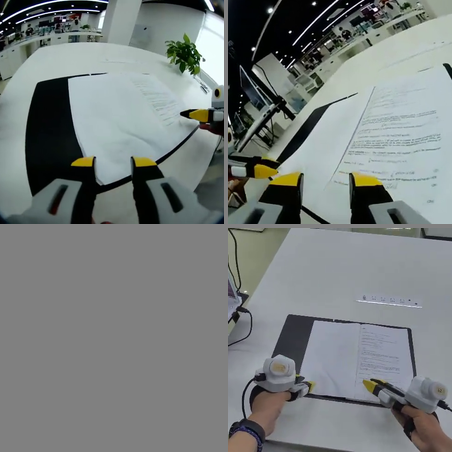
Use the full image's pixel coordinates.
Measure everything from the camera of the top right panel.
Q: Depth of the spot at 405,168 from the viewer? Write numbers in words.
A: five inches
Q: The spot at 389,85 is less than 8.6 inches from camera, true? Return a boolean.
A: false
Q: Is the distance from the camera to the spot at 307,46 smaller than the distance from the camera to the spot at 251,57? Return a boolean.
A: false
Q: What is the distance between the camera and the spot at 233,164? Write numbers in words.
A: seven inches
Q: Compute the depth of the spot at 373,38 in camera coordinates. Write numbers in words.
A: seventy-eight inches
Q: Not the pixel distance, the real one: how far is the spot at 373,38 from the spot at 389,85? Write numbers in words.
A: eighty-five inches
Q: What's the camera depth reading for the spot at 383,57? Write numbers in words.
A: twenty inches
